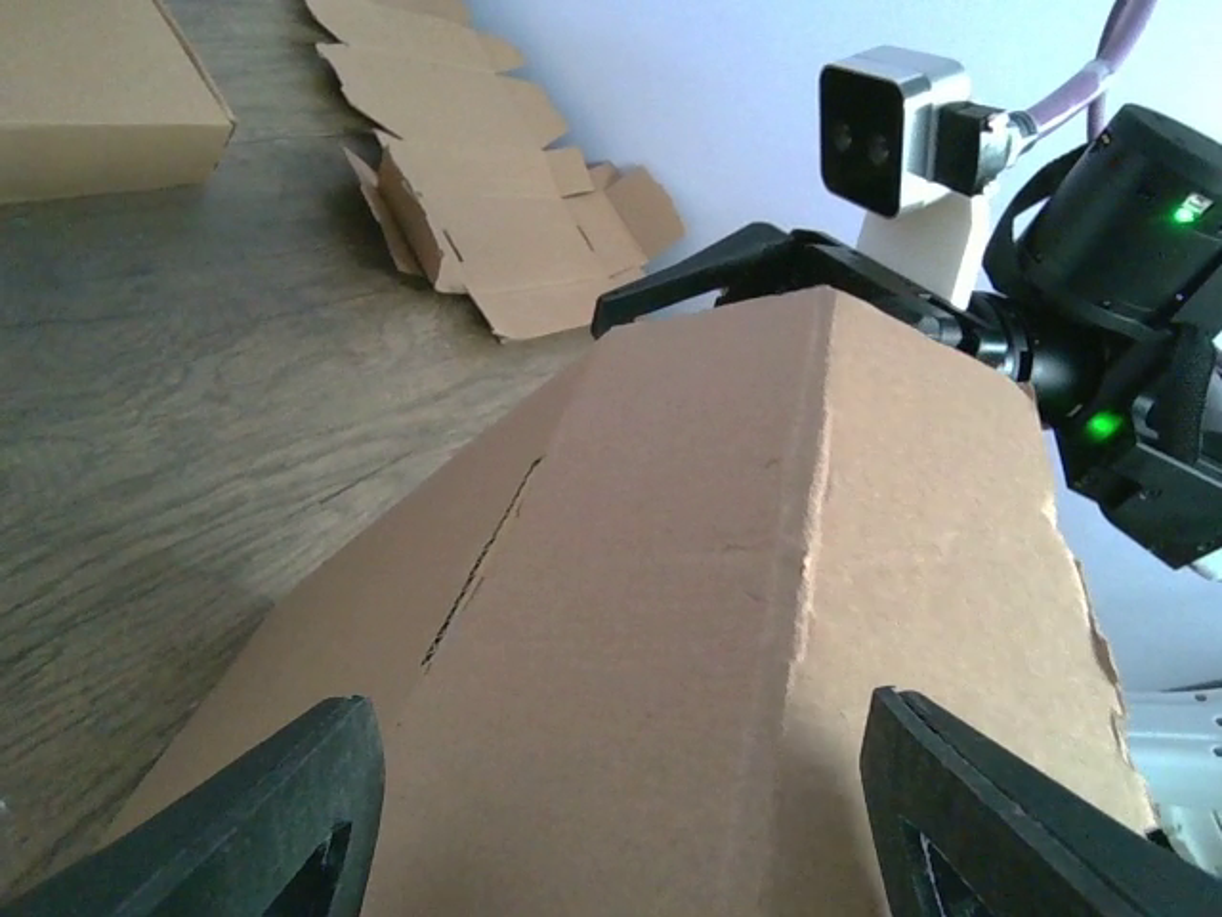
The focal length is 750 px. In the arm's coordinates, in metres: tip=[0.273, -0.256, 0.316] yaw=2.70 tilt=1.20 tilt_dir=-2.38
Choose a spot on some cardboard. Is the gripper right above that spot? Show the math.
Cardboard: pixel (625, 625)
Where the gripper would land: (488, 778)
Offset right in the image ≈ 0.014 m
Offset up in the image ≈ 0.024 m
Image right, in the arm's axes = (cos(yaw), sin(yaw)) = (cos(2.70), sin(2.70)) = (-0.904, 0.427)
Image up, in the arm's axes = (-sin(yaw), cos(yaw)) = (-0.427, -0.904)
Move = offset right · image right + offset up · image up = 0.014 · (-0.904, 0.427) + 0.024 · (-0.427, -0.904) = (-0.023, -0.016) m
Target = tip + move = (0.273, -0.256) + (-0.023, -0.016) = (0.250, -0.272) m
Length of the move = √((-0.023)² + (-0.016)²) = 0.028 m
Lined up (within 0.02 m)? 0.028 ≥ 0.02, so no
